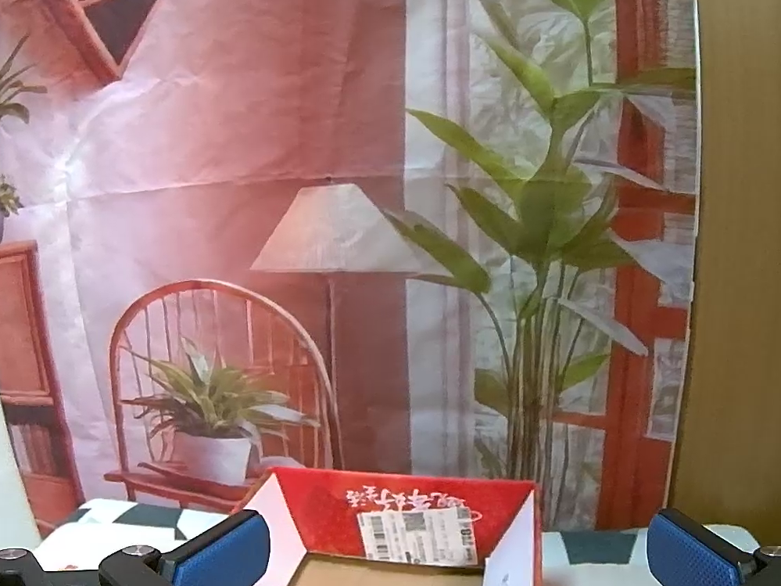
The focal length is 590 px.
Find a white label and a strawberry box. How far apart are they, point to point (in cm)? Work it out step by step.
White label: at (439, 537), depth ~ 64.9 cm
Strawberry box: at (388, 573), depth ~ 65.9 cm
Offset across the image ~ 7.8 cm
Depth offset = 65.9 - 64.9 = 1.0 cm
Straight-line distance = sqrt(offset across the image**2 + depth offset**2) = sqrt(7.8**2 + 1.0**2) = 7.9 cm
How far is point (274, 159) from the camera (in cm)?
74.7
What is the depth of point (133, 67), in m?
0.710
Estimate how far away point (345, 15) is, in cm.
67.5
